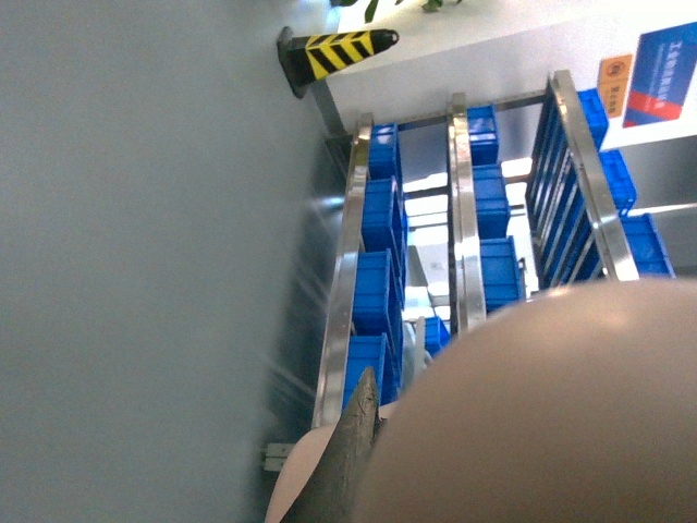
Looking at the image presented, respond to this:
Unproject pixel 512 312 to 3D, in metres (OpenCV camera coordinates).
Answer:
(0.026, 0.007, 0.076)

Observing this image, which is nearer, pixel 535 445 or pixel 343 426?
pixel 535 445

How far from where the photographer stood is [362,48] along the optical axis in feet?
7.701

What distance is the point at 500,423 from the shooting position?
2.43 inches

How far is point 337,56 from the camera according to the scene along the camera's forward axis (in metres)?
2.384

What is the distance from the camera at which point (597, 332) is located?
0.065 meters

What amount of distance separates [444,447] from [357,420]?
0.115 ft

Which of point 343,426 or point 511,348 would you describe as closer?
point 511,348

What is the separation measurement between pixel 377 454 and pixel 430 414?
12 mm

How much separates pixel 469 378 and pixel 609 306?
0.024 meters

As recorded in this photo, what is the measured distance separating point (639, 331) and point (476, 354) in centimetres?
2.4

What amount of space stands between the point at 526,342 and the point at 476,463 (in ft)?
0.065

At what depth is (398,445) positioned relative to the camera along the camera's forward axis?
0.229ft

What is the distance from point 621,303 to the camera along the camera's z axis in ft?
0.222

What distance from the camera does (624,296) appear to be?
69 mm

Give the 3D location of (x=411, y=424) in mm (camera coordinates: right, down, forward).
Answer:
(8, 25, 71)

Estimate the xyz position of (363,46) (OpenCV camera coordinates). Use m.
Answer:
(0.014, -1.211, 2.337)

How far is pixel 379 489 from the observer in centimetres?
6.8

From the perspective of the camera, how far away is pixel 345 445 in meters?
0.089
